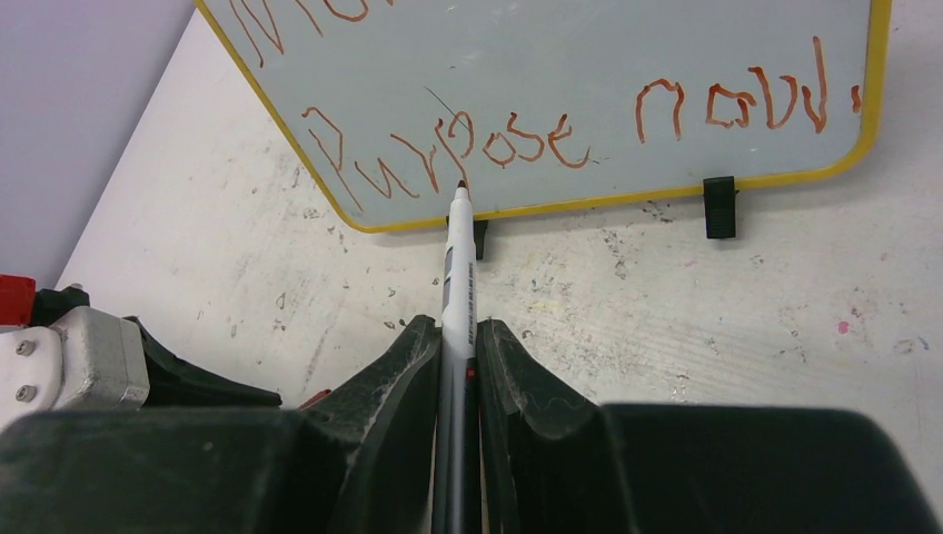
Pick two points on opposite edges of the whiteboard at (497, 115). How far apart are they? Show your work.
Physical span: about 30.3 cm
Endpoints: (273, 115), (877, 115)
Span in the image = 877 - 273 = 604 px
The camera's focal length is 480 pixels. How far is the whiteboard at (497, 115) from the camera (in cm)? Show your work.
Depth = focal length * physical span / span in the image = 480 * 30.3 / 604 = 24.1 cm
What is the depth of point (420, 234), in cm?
34.7
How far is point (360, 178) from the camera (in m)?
0.310
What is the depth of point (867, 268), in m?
0.208
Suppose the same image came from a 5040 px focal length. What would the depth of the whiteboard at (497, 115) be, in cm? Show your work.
Depth = focal length * physical span / span in the image = 5040 * 30.3 / 604 = 252.8 cm
